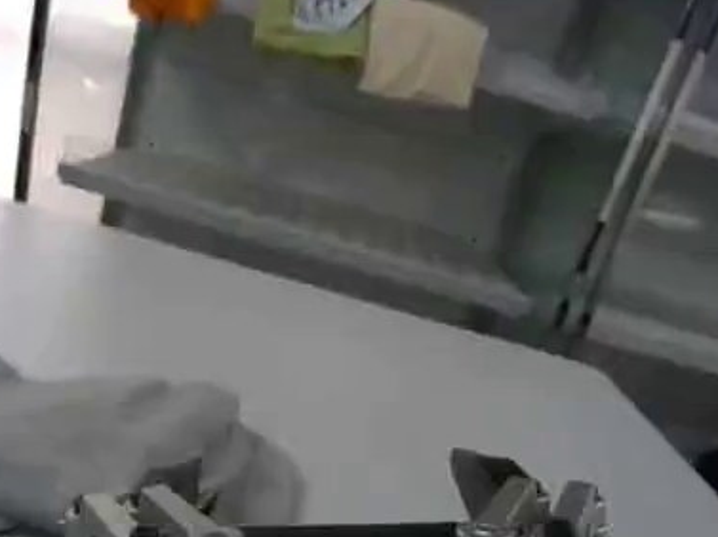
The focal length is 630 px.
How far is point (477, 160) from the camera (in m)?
1.455
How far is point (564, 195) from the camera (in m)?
1.342
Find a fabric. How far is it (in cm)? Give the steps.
Position in the image: (429, 42)
Endpoints: (369, 41), (478, 63)
Apparent size = sqrt((478 - 369)^2 + (63 - 41)^2) = 111 px
Physical size ≈ 18.4 cm
Depth = focal length * physical size / apparent size = 630 * 18.4 / 111 = 104.4 cm
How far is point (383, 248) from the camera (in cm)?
121.4
